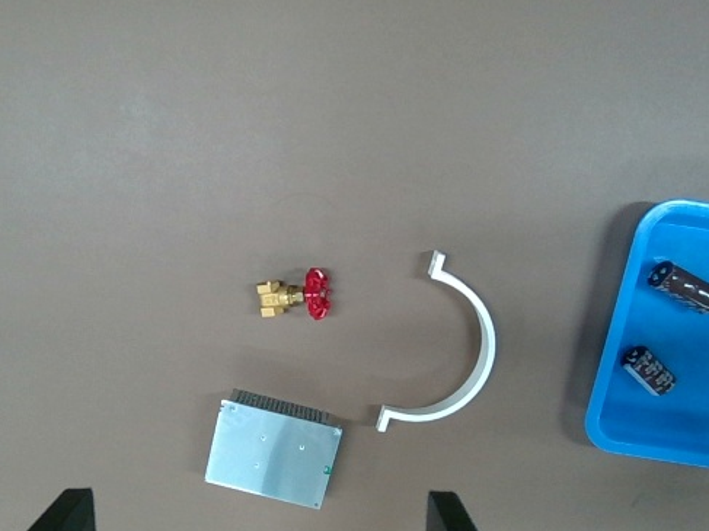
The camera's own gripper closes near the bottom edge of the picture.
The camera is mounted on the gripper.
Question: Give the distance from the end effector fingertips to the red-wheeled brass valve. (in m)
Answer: 0.42 meters.

